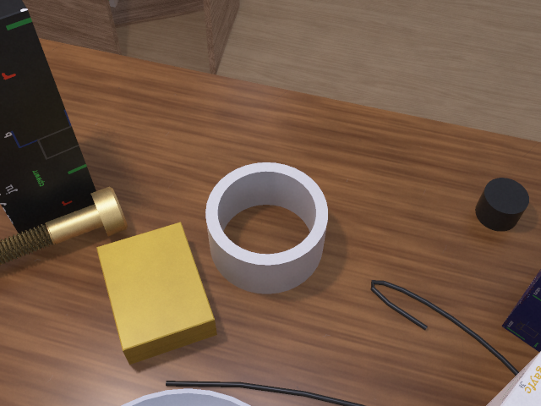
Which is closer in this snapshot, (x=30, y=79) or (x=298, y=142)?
(x=30, y=79)

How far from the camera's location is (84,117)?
0.602 meters

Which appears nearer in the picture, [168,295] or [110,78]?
[168,295]

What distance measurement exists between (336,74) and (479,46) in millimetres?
373

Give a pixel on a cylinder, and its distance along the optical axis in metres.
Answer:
(501, 204), 0.519 metres

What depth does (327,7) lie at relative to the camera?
1.642 meters

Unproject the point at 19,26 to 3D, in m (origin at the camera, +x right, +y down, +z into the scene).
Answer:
(-0.152, -0.107, 0.384)

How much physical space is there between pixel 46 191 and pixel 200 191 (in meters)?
0.128

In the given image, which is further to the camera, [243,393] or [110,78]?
[110,78]

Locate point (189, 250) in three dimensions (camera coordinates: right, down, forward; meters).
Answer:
(-0.062, 0.037, 0.489)

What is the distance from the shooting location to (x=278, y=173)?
0.510m

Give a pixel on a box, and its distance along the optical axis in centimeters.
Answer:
[155,293], 46.8 centimeters

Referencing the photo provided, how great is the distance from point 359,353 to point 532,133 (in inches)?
43.38

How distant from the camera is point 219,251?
0.479 metres

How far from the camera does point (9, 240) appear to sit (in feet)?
1.621

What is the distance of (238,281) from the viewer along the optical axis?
0.495 metres

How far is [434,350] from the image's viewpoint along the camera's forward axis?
1.566 feet

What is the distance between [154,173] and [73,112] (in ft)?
0.364

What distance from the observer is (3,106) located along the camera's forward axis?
42.1 centimetres
